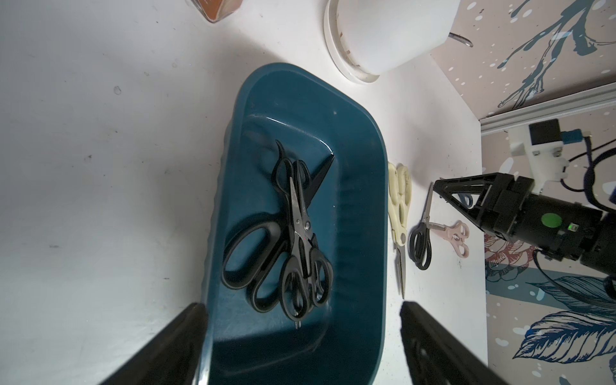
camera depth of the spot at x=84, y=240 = 13.5 centimeters
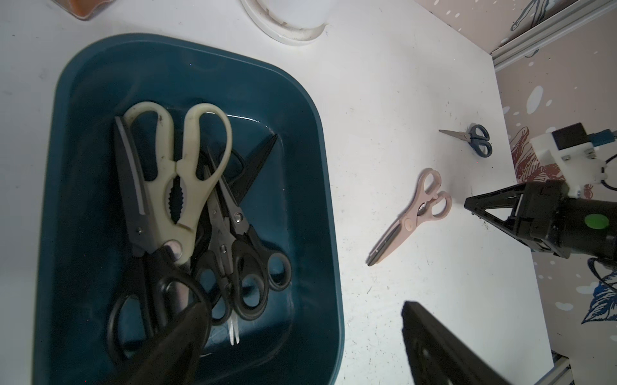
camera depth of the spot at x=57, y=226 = 10.3 centimeters
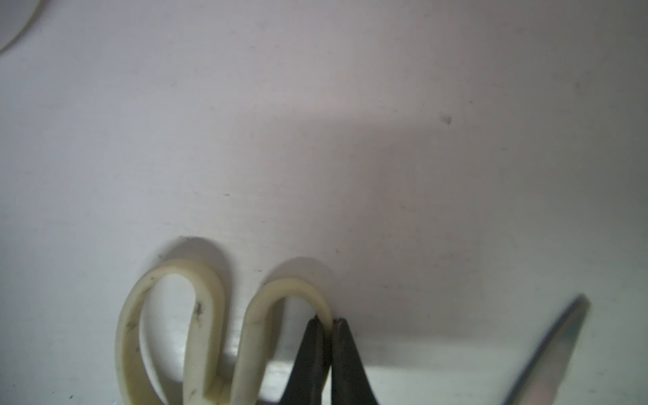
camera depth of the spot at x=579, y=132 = 8.8 centimeters
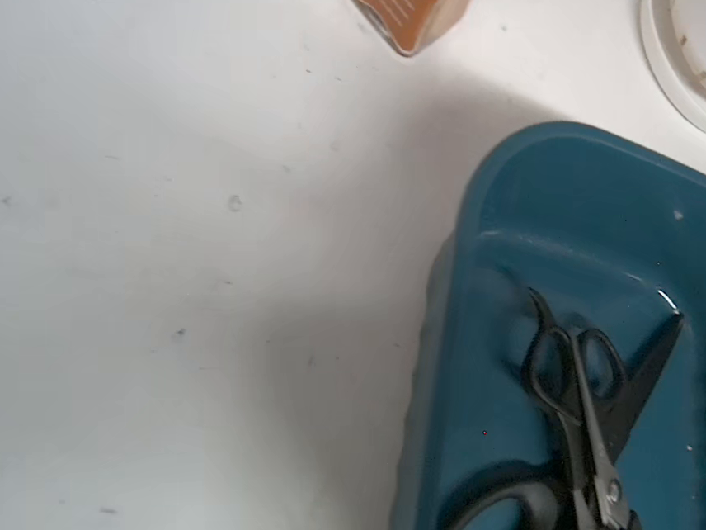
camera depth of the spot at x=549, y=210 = 22.0 centimeters
